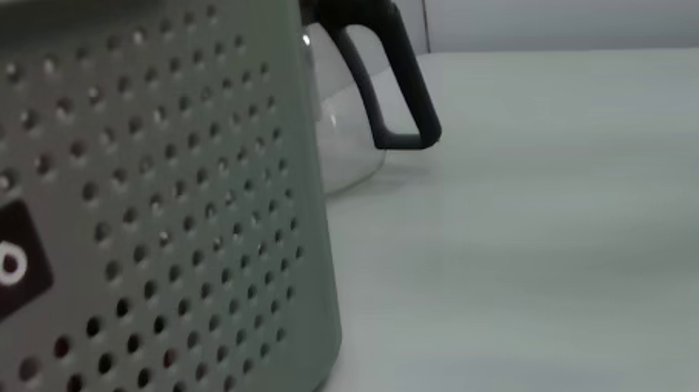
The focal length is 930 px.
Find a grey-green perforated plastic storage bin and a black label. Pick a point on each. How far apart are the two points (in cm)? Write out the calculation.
Grey-green perforated plastic storage bin: at (170, 311), depth ≈ 25.3 cm
Black label: at (25, 272), depth ≈ 20.9 cm
Difference across the image ≈ 2.0 cm
Depth difference = 25.3 - 20.9 = 4.4 cm
Total distance = sqrt(difference across the image^2 + depth difference^2) = sqrt(2.0^2 + 4.4^2) = 4.8 cm
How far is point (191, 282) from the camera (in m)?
0.26
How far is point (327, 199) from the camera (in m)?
0.55
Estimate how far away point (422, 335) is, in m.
0.38
